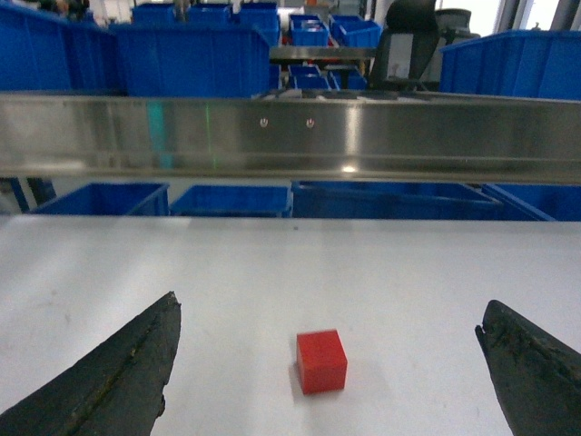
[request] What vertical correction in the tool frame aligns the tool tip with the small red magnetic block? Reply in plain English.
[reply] Approximately 16.4 centimeters down.
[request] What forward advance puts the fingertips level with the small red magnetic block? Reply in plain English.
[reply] Estimated 11.7 centimeters.
